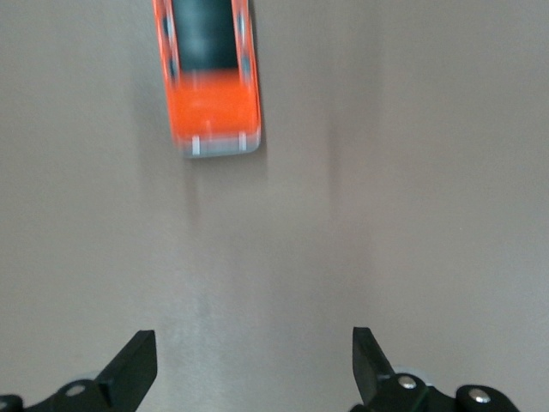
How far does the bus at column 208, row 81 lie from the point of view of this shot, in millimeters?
~176 mm

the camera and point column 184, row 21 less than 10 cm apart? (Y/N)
N

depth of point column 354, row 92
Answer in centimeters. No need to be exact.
~22 cm

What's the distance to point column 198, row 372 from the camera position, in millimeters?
~238 mm

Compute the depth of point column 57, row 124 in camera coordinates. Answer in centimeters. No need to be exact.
~20 cm

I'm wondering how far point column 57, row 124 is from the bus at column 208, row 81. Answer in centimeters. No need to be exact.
~10 cm

